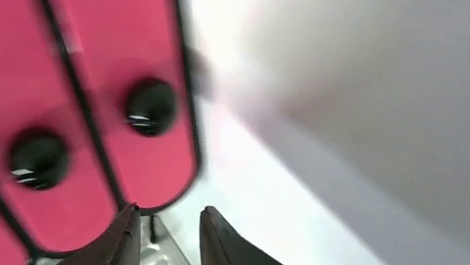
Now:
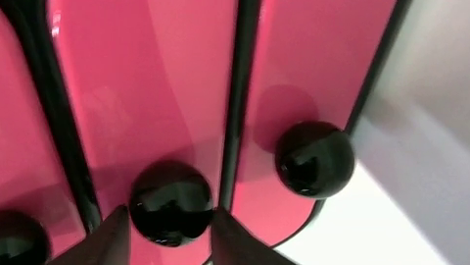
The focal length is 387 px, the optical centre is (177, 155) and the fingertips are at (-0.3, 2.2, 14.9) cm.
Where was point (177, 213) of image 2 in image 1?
[45, 164]
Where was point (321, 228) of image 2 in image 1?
[216, 183]
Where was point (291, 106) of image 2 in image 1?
[121, 67]
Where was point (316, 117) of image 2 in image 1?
[148, 73]
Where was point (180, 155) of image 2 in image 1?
[40, 121]
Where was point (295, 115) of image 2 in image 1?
[127, 74]
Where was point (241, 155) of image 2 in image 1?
[96, 113]
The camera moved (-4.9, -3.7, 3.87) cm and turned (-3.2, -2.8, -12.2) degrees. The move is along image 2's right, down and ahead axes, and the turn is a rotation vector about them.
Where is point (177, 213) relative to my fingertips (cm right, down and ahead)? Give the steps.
In image 1: (45, 164)
Lens distortion: small
Without the rotation = (45, 164) rotated by (3.2, 2.8, 12.2) degrees = (69, 117)
Shift in x = 69 - 177 = -108 px
Pixels from centre = 69 - 177 = -108 px
Depth = (focal length · move right - pixels from centre · move ahead) / shift = (387 · (-4.9) - (-108) · 3.87) / (-108) = (-1896.3 - (-417.96)) / (-108) = -1478.34 / (-108) = 13.7 cm
Right of the camera = (x - centre x) · depth / focal length = (177 - 177) · 13.7 / 387 = 0.0 cm
Down from the camera = (y - centre y) · depth / focal length = (213 - 155) · 13.7 / 387 = 2.1 cm
Offset = (right, down, depth) - fingertips = (0.0, 2.1, 13.7) - (-0.3, 2.2, 14.9) = (0.3, -0.1, -1.2) cm
Between the fingers? yes
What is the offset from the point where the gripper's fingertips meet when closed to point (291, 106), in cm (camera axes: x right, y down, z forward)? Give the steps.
In image 1: (121, 67)
Lens distortion: small
Without the rotation = (121, 67) rotated by (3.2, 2.8, 12.2) degrees = (162, 37)
Shift in x = 162 - 291 = -129 px
Pixels from centre = 162 - 177 = -15 px
Depth = (focal length · move right - pixels from centre · move ahead) / shift = (387 · (-4.9) - (-15) · 3.87) / (-129) = (-1896.3 - (-58.05)) / (-129) = -1838.25 / (-129) = 14.2 cm
Right of the camera = (x - centre x) · depth / focal length = (291 - 177) · 14.2 / 387 = 4.2 cm
Down from the camera = (y - centre y) · depth / focal length = (106 - 155) · 14.2 / 387 = -1.8 cm
Offset = (right, down, depth) - fingertips = (4.2, -1.8, 14.2) - (-0.3, 2.2, 14.9) = (4.5, -4.0, -0.7) cm
Between the fingers? no
